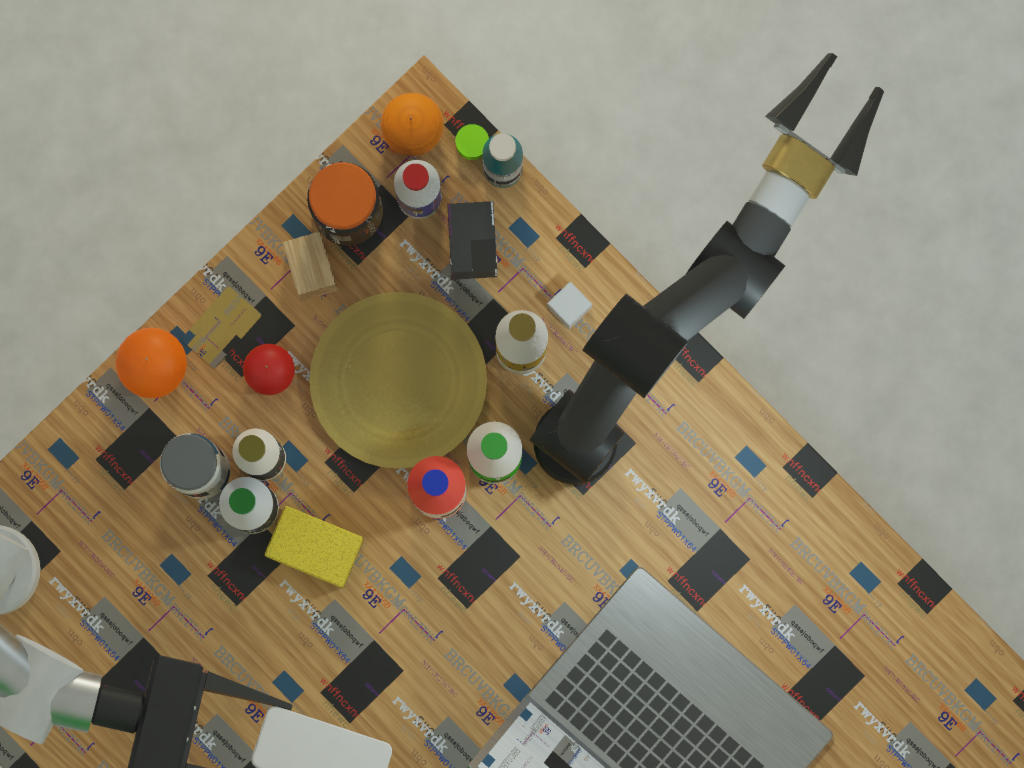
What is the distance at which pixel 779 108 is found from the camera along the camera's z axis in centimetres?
308.2

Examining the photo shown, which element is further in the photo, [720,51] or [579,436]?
[720,51]

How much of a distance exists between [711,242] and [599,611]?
510mm

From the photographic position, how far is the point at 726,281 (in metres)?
3.021

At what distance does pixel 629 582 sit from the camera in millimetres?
3325

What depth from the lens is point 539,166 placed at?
4.204 metres

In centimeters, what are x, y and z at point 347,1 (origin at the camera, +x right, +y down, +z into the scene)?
(-24.7, -57.4, 422.8)

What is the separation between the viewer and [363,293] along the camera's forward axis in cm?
337.0

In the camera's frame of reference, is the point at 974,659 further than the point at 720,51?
No

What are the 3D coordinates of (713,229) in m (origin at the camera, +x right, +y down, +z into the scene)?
(0.300, -0.230, 4.195)

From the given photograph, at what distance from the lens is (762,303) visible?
4.184 metres

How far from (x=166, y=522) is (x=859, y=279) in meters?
1.293

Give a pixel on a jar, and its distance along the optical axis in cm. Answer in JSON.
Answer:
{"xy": [345, 203], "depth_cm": 325.8}

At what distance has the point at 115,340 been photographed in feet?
13.703

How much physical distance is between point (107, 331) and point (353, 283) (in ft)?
2.972

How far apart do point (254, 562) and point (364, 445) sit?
0.190 metres

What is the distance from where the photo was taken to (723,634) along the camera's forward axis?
333.1cm
